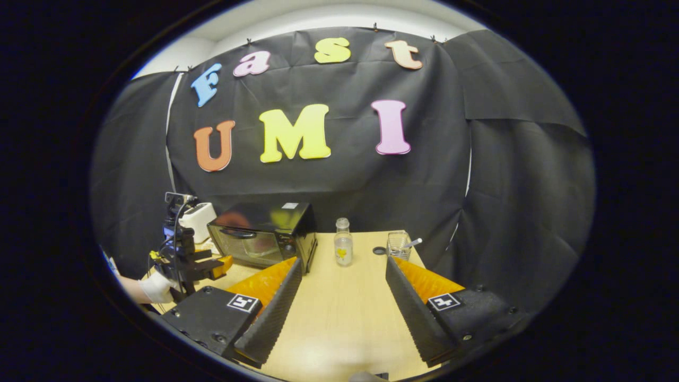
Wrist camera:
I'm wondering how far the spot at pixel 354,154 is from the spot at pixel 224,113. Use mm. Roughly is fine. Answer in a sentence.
In the real scene, the spot at pixel 224,113 and the spot at pixel 354,154 are separated by 747mm, point to point.
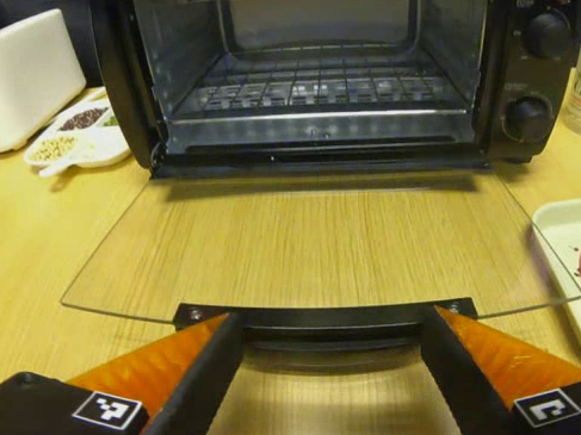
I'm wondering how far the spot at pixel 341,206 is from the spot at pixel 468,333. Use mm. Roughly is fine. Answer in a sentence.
In the real scene, the spot at pixel 468,333 and the spot at pixel 341,206 are separated by 157mm, point to point.
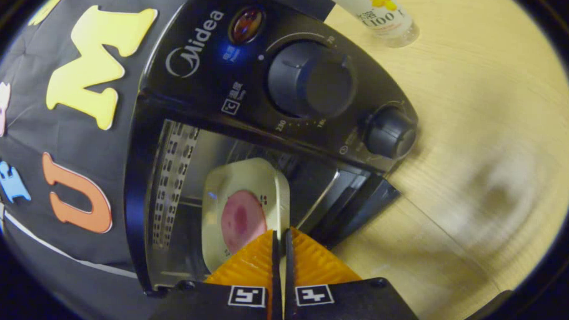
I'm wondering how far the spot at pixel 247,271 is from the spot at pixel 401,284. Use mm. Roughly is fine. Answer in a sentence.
In the real scene, the spot at pixel 401,284 and the spot at pixel 247,271 are separated by 138mm, point to point.
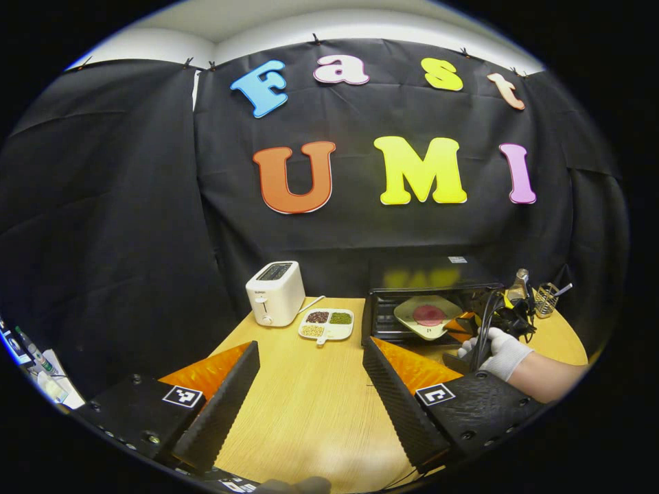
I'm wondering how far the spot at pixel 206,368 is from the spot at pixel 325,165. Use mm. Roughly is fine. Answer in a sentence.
In the real scene, the spot at pixel 325,165 and the spot at pixel 206,368 are separated by 746mm, point to point.
